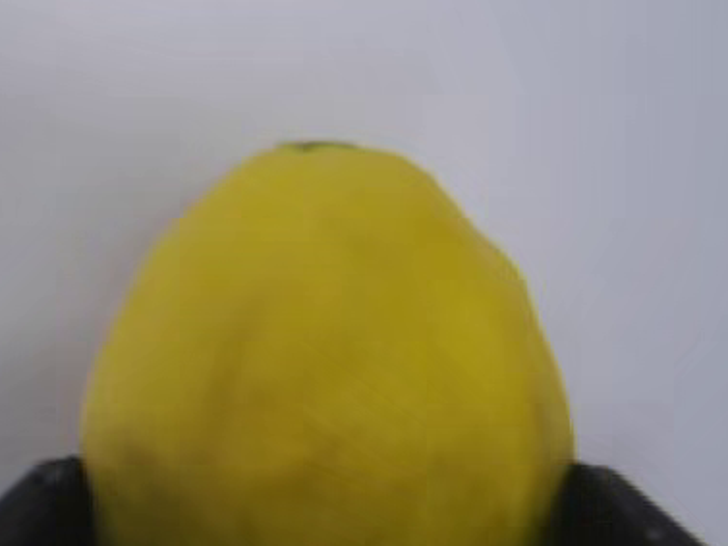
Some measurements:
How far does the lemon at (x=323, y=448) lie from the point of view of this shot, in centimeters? 9.7 centimeters
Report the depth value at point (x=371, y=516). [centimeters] 9.7 centimeters
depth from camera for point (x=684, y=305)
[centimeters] 20.9 centimeters
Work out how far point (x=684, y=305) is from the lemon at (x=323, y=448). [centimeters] 13.4 centimeters
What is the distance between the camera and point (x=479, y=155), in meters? 0.191 meters
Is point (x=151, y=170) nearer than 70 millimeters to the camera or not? nope
